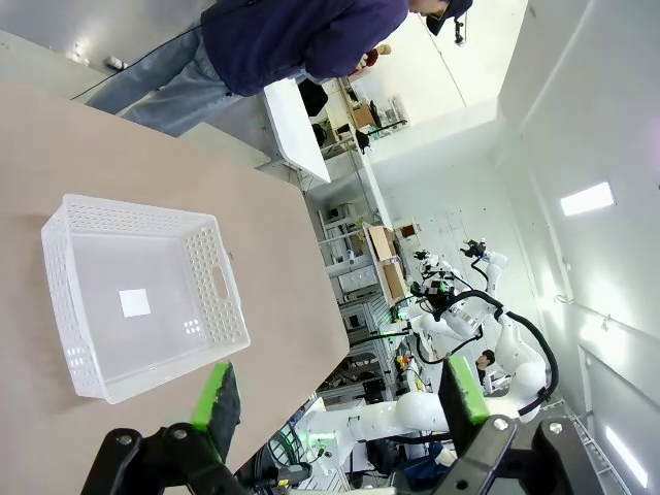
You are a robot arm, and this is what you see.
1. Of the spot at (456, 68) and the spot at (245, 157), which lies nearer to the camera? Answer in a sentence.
Pretty sure it's the spot at (245, 157).
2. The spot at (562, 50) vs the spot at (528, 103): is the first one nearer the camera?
yep
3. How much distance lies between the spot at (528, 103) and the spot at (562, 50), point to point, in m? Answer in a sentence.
They're about 1.13 m apart.
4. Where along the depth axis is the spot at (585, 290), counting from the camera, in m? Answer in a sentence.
It's about 3.64 m away.
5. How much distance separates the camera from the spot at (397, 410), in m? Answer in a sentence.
It's 0.99 m away.
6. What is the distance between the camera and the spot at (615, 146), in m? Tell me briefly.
2.45 m, roughly.
